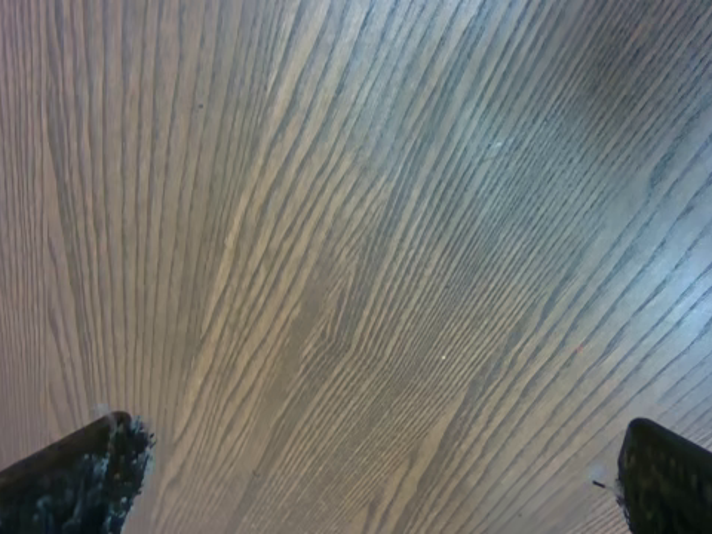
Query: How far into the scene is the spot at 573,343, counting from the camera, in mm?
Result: 242
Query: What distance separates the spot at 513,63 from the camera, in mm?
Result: 189
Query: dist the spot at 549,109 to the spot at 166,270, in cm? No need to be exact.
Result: 24
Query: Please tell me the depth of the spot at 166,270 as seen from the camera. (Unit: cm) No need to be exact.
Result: 31
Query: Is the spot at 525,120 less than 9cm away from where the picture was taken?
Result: no
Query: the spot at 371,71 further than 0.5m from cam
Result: no
